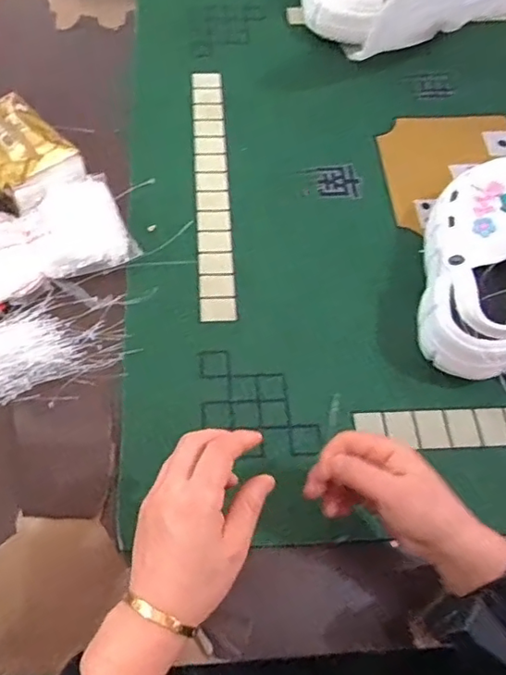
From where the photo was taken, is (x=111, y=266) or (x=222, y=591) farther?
(x=111, y=266)

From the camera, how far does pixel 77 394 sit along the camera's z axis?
554mm

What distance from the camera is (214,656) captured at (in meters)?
0.457

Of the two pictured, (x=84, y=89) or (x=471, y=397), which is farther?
(x=84, y=89)

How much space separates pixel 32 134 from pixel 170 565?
0.520 metres

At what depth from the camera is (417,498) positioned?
421 mm

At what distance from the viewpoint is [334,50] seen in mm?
827

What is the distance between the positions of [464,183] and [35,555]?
22.64 inches

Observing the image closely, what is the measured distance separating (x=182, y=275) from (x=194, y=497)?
334mm

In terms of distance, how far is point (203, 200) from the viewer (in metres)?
0.685

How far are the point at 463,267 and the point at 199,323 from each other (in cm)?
27.6

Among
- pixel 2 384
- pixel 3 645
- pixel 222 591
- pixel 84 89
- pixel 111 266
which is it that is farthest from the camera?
pixel 84 89

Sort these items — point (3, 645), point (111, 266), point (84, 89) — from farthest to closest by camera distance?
point (84, 89)
point (111, 266)
point (3, 645)

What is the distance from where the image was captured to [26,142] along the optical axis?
63.6 cm

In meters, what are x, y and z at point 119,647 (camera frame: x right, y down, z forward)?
(-0.080, 0.186, 0.331)

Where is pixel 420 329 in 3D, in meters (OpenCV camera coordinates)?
(0.174, -0.009, 0.595)

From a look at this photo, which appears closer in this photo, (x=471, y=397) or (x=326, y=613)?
(x=326, y=613)

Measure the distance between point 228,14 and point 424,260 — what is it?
19.39 inches

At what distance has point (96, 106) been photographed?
77.3cm

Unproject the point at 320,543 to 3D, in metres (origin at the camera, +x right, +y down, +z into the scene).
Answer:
(0.061, 0.186, 0.508)

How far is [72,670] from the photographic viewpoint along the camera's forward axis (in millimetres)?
326

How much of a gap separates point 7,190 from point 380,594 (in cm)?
57.1

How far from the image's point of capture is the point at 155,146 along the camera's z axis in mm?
728
